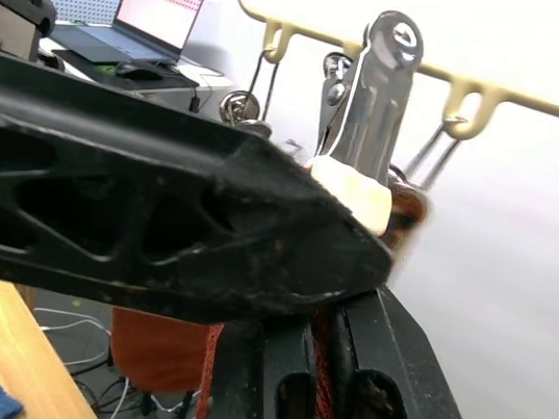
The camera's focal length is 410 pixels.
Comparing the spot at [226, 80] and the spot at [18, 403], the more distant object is the spot at [226, 80].
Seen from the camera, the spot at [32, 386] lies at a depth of 0.266 m.
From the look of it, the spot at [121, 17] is 1.219 m from the camera.
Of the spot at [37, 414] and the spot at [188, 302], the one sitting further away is the spot at [37, 414].
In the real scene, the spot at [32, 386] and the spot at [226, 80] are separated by 0.958 m, point to point.
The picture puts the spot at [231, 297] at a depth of 0.062 m.
